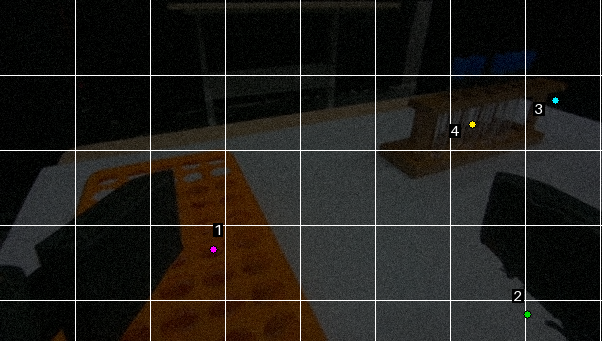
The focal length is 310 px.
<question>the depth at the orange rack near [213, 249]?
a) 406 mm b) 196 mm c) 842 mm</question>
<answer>b</answer>
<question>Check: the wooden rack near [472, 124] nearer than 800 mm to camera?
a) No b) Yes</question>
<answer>b</answer>
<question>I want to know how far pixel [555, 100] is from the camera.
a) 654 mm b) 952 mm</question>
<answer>b</answer>
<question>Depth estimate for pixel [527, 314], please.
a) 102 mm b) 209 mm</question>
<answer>b</answer>
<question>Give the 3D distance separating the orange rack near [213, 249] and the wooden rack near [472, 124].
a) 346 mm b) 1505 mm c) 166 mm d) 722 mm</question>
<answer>a</answer>
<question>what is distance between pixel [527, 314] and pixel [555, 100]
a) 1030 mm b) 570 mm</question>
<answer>a</answer>
